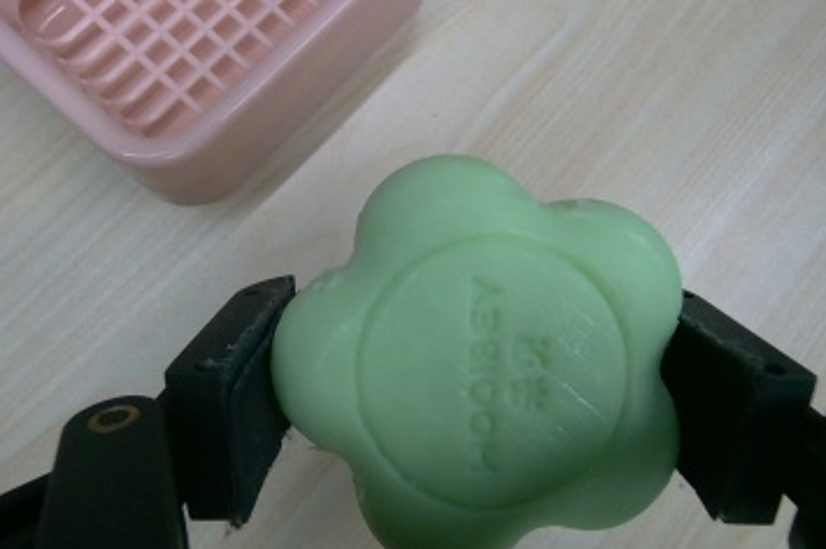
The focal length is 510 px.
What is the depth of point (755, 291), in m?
0.177
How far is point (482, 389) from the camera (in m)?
0.071
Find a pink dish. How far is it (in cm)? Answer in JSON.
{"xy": [189, 80], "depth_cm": 15.0}
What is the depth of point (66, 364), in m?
0.153
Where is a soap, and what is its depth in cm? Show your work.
Pixel: (468, 347)
Opposite edges: (273, 355), (661, 355)
Size in the image = 661 - 273 = 388 px
Physical size: about 5.8 cm
Distance from the camera = focal length * physical size / size in the image = 510 * 5.8 / 388 = 7.6 cm
